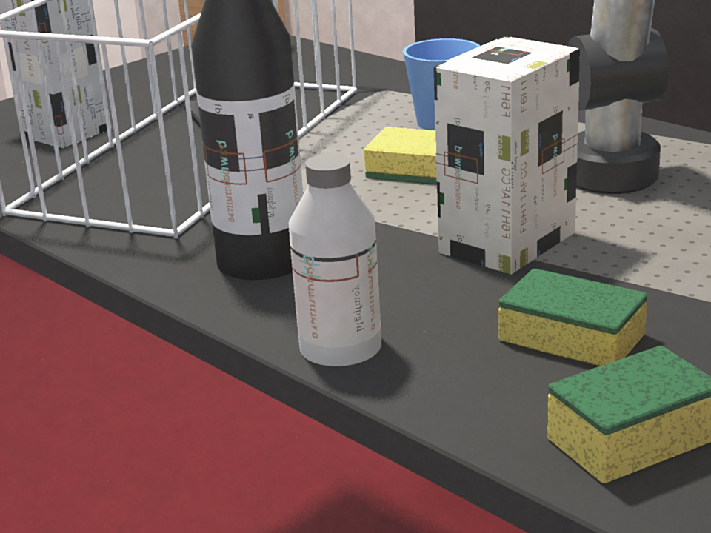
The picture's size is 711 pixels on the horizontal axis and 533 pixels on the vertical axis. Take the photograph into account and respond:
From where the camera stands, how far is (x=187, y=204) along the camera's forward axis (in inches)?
44.59

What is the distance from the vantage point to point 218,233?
0.983m

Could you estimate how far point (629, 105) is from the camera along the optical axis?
3.539 ft

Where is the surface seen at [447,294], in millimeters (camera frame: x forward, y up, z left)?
(944, -21, -71)

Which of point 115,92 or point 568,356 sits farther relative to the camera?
point 115,92

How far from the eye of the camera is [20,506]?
7.501 ft

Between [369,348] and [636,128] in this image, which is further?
[636,128]

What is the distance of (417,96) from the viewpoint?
4.137 feet

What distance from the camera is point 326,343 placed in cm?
85.0

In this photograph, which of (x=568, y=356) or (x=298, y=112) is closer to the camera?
(x=568, y=356)

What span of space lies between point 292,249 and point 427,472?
0.587 ft

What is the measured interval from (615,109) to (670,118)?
61.2cm

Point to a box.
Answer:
(506, 151)

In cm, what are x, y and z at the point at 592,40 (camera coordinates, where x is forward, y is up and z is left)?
(106.2, 19.6, -20.5)

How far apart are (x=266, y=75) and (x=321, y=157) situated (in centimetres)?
11.8

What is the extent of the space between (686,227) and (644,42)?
6.46 inches

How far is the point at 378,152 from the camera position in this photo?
1148mm

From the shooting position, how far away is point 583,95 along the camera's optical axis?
1075mm
